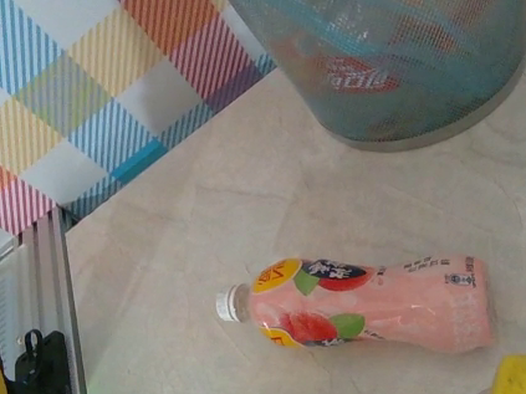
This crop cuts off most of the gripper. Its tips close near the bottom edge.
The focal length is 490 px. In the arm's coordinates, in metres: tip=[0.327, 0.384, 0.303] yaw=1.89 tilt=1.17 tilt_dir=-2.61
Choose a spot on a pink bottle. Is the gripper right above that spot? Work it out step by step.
Pink bottle: at (369, 306)
Where the gripper would land: below the picture
Offset right in the picture ≈ -0.024 m
Offset up in the picture ≈ 0.116 m
Picture right, in the arm's axes = (cos(yaw), sin(yaw)) = (cos(1.89), sin(1.89)) = (-0.314, 0.949)
Picture up, in the arm's axes = (-sin(yaw), cos(yaw)) = (-0.949, -0.314)
Move = offset right · picture right + offset up · picture up = -0.024 · (-0.314, 0.949) + 0.116 · (-0.949, -0.314) = (-0.103, -0.059) m
Goal = tip + move = (0.327, 0.384) + (-0.103, -0.059) = (0.224, 0.325) m
Distance to move = √((-0.103)² + (-0.059)²) = 0.119 m
Lined up (within 0.02 m)? 0.119 ≥ 0.02, so no
